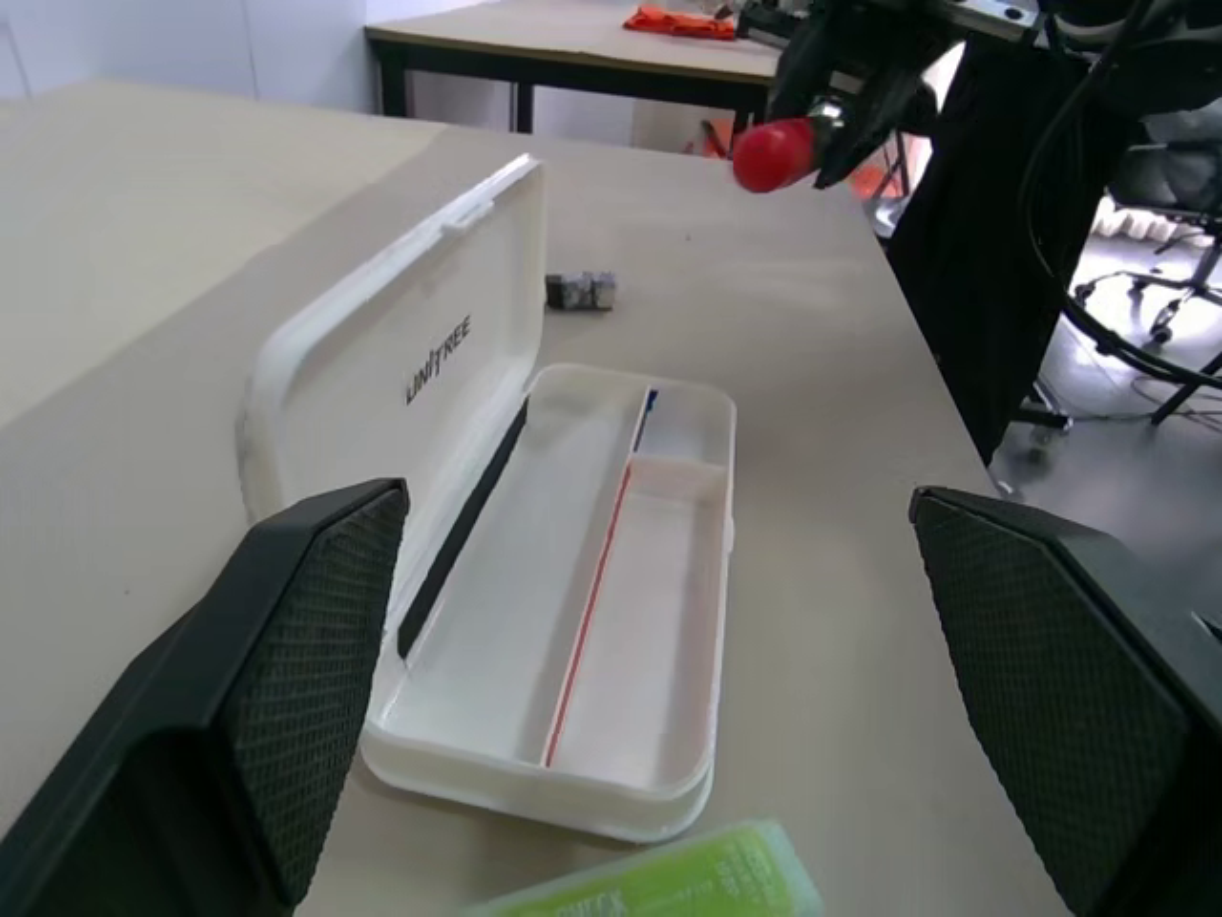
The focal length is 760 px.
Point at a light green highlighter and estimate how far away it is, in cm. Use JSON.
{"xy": [739, 870], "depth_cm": 15.5}
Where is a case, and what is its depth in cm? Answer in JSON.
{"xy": [548, 673], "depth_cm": 20.4}
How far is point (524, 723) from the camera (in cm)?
18.9
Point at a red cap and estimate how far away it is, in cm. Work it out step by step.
Location: (774, 153)
Edge pixels: (734, 169), (813, 142)
Size in the image = √((813 - 734)² + (169 - 142)²) = 83 px
Actual size ≈ 3.0 cm
Distance = focal length × actual size / size in the image = 760 × 3.0 / 83 = 27.5 cm
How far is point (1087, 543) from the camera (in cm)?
7.4
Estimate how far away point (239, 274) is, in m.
0.425
